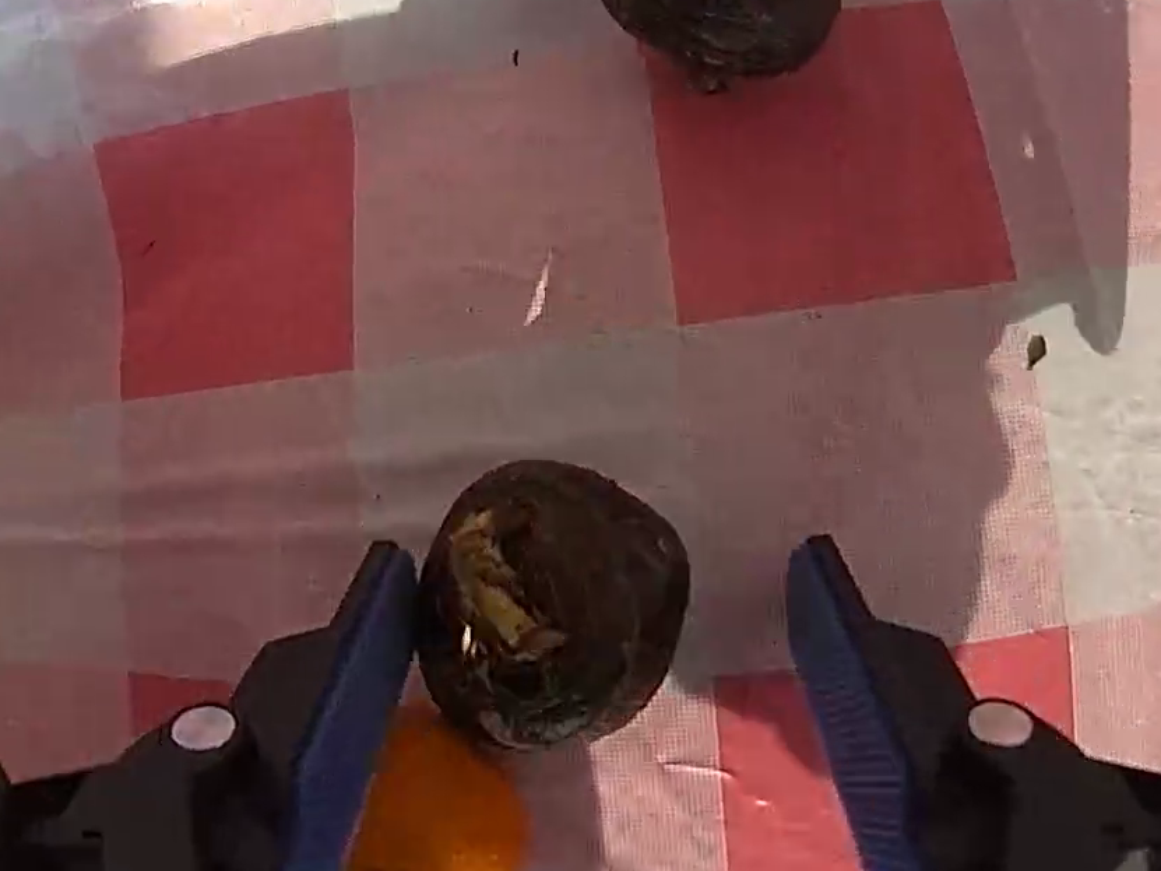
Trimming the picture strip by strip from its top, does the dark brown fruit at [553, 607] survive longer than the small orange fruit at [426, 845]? No.
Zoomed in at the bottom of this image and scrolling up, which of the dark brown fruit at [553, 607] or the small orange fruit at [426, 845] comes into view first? The small orange fruit.
